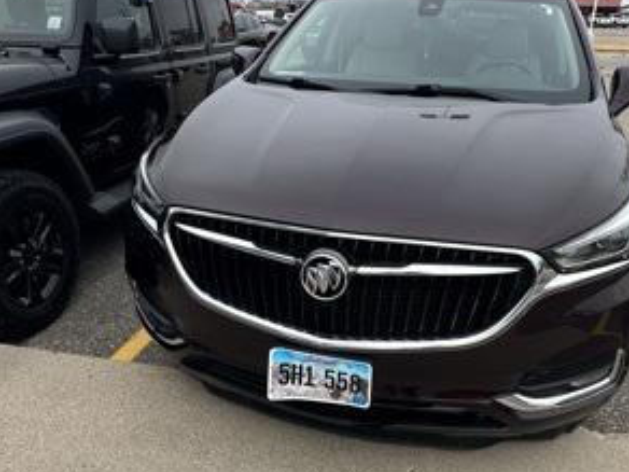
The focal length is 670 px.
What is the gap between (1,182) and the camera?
318 centimetres

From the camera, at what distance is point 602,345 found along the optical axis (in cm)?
200

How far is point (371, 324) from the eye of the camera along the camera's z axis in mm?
1992

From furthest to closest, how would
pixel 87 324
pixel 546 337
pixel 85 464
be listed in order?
pixel 87 324 → pixel 85 464 → pixel 546 337

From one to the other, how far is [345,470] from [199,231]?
100 cm

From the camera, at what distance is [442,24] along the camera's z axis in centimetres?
345

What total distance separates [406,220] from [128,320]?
6.75 ft

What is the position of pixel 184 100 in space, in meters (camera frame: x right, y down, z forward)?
(-0.97, -1.01, 5.13)

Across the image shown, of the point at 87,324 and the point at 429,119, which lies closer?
the point at 429,119

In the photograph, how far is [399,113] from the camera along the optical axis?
2.67 meters

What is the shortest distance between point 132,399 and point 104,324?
80cm

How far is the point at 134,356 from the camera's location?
3.15 metres

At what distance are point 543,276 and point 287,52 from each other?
2.13 m

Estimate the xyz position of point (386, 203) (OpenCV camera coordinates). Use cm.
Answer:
(22, -9, 202)

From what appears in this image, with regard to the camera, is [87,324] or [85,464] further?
[87,324]

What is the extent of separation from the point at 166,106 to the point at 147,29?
0.52 metres

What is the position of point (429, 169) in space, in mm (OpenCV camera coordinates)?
(380, -215, 2189)

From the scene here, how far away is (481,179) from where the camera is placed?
2132 mm

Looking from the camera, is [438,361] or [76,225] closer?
[438,361]

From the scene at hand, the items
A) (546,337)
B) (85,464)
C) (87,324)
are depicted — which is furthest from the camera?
(87,324)

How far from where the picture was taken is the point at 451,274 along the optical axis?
190 cm

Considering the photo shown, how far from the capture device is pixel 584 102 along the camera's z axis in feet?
9.39

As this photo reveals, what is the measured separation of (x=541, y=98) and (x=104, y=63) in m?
2.60
